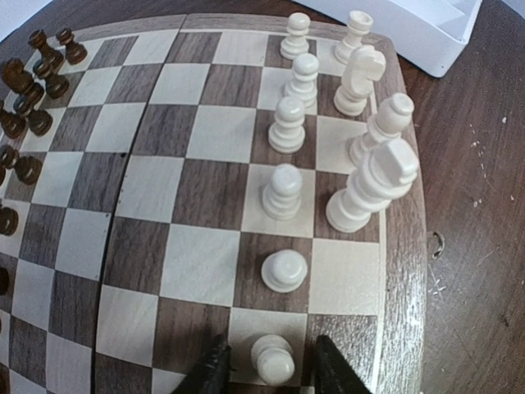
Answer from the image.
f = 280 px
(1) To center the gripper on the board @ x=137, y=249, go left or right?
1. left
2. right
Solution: 1
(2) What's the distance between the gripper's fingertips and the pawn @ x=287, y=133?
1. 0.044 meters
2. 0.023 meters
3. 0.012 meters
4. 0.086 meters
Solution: 4
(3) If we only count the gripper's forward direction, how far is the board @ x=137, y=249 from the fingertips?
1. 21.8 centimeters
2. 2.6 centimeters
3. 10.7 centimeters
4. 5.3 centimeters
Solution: 2
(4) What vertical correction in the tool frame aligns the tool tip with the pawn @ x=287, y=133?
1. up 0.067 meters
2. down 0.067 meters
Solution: 1
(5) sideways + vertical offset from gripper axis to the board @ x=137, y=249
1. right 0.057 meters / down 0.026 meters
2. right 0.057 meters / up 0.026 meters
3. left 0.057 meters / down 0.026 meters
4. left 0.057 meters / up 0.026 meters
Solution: 4
